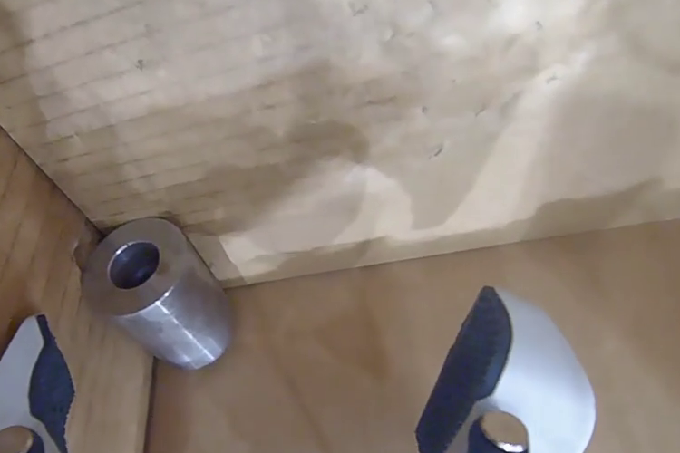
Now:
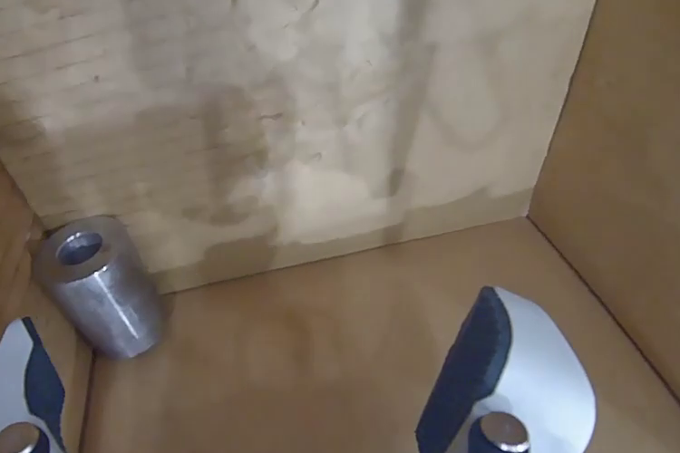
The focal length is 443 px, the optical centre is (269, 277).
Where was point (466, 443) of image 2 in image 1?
on the gripper
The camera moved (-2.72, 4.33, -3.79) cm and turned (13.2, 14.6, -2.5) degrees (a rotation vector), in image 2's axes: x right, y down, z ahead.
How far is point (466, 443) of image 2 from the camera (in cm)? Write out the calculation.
In image 1: it moves with the camera, so can't triangulate
Depth by eye: about 7.4 cm
